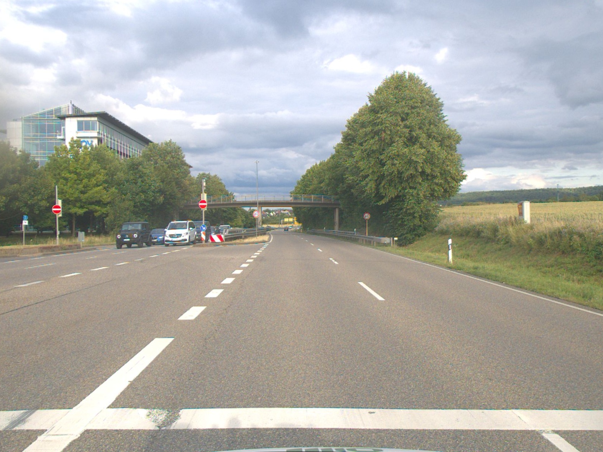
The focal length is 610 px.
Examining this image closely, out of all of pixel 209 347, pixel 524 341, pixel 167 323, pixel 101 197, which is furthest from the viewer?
pixel 101 197

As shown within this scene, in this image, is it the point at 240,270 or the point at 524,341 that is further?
the point at 240,270

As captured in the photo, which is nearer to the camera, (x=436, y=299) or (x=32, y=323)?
(x=32, y=323)

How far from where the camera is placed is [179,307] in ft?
37.0

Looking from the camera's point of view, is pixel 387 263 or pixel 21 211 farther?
pixel 21 211

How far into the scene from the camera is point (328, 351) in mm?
7295

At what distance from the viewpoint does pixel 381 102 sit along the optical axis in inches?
1875

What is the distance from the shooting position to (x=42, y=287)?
1537 cm

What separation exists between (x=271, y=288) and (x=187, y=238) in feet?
110

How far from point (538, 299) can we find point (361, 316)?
16.3 feet

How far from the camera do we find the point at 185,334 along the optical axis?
8.46 m

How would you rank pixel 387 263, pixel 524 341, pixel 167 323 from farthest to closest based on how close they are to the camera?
pixel 387 263, pixel 167 323, pixel 524 341

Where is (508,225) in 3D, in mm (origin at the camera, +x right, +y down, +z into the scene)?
(10455, -12, 30733)

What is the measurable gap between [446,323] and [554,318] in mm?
2181

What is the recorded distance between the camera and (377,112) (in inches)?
1915

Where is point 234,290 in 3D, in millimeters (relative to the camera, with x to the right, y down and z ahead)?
(-1547, 1435, 14128)

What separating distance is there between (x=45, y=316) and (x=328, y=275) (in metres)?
9.99

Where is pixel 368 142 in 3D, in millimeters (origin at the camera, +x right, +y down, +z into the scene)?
(5302, -6270, 47905)

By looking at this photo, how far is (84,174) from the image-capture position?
76.7 m

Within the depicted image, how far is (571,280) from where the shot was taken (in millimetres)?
17488

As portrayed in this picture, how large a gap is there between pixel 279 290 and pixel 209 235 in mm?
32514

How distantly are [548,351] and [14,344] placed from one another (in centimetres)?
671

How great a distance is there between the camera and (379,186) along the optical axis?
4773 cm
